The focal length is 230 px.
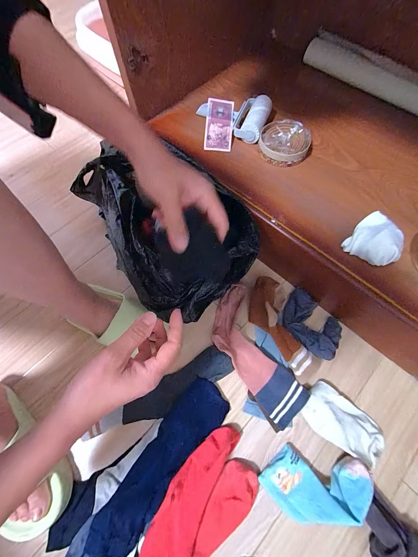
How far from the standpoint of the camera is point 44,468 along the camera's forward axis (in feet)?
0.681

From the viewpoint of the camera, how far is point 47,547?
1.177ft

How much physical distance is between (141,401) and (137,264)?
260 millimetres

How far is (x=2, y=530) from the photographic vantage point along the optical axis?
1.147 ft

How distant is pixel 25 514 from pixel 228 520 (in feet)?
1.041

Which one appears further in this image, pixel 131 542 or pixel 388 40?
pixel 388 40

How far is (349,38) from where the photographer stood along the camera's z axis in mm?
518

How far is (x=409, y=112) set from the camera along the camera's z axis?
1.730 feet

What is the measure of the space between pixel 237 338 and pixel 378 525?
336mm

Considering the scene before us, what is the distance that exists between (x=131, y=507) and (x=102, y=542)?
51 millimetres

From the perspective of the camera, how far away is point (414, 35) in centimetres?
45.9

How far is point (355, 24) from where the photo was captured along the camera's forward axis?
49.3 centimetres

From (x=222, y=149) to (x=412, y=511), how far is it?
736mm

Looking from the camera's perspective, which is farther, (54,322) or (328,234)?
(54,322)

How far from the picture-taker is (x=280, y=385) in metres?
0.430

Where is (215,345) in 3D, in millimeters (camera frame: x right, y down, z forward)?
(12, 133, 459)

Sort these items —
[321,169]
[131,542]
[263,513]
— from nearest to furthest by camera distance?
[131,542] → [263,513] → [321,169]

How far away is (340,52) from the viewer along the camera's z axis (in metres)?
0.542

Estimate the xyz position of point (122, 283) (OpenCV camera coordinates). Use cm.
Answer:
(-19.8, 1.0, 52.9)

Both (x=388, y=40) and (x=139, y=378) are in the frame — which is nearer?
(x=139, y=378)

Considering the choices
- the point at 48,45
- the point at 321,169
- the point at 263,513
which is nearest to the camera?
the point at 48,45

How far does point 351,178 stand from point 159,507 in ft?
2.209

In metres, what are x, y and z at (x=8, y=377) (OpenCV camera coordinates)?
(-0.398, 0.197, 0.457)
